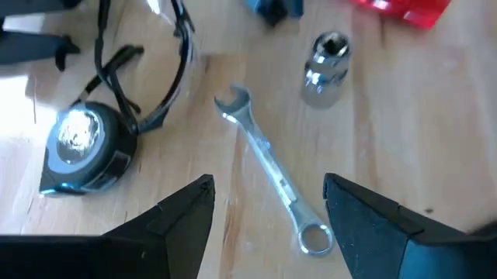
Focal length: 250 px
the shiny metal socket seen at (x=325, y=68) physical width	3 cm
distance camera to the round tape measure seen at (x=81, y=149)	17 cm
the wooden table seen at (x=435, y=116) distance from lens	18 cm
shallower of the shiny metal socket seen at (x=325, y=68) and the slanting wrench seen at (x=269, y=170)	the shiny metal socket
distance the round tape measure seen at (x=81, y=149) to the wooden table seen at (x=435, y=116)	25 cm
